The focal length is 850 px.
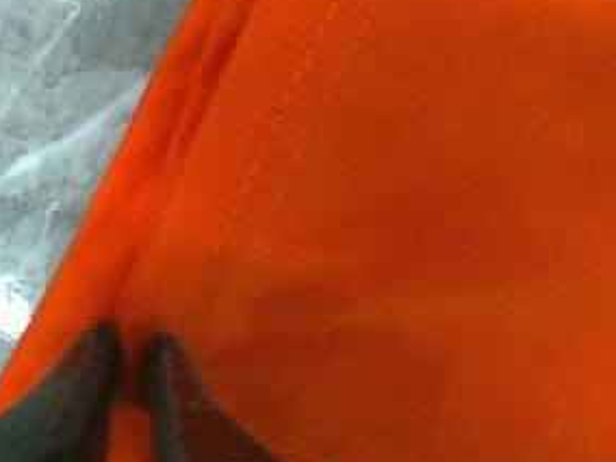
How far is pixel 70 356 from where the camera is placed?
0.409ft

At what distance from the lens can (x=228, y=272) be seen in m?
0.144

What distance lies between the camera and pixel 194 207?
14.2cm

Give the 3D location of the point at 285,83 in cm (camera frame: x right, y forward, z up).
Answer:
(-0.4, 14.1, 2.4)

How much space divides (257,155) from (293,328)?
0.031m

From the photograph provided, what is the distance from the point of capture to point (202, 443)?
0.093m

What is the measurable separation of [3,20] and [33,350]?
0.186ft

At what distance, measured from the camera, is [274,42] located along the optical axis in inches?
5.51

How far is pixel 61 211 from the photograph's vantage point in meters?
0.144

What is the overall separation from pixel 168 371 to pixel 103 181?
0.039 m

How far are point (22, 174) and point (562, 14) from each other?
0.302 ft

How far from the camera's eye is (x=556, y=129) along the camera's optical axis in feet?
0.486

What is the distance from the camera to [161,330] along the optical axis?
145 mm

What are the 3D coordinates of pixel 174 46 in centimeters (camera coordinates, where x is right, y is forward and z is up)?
(-2.2, 13.9, 3.0)

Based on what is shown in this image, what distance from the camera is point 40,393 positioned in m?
0.107

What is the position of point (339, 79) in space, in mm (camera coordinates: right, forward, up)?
(5, 142, 25)

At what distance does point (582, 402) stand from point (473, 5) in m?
0.071

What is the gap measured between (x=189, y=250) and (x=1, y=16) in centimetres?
5.0
